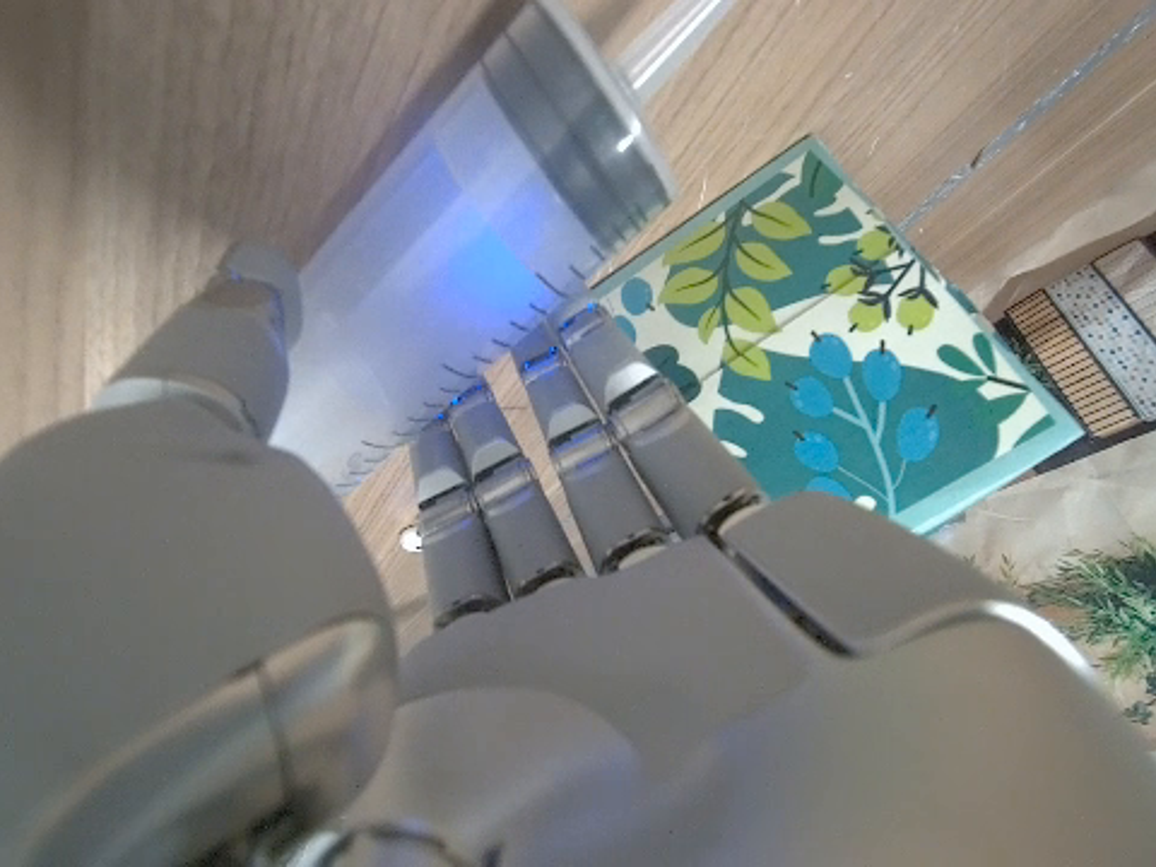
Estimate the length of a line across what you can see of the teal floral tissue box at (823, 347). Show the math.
Real span ≈ 12.5 cm
Edge pixels: (704, 212), (964, 506)
Span in the image = √((964 − 704)² + (506 − 212)²) = 392 px
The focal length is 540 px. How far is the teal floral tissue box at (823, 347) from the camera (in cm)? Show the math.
Depth = focal length × real span ÷ span in the image = 540 × 12.5 ÷ 392 = 17.2 cm
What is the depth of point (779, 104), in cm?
18.0
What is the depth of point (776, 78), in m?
0.169
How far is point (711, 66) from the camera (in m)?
0.154
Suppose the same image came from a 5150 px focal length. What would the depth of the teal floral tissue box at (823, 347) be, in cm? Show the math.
Depth = focal length × real span ÷ span in the image = 5150 × 12.5 ÷ 392 = 164.2 cm
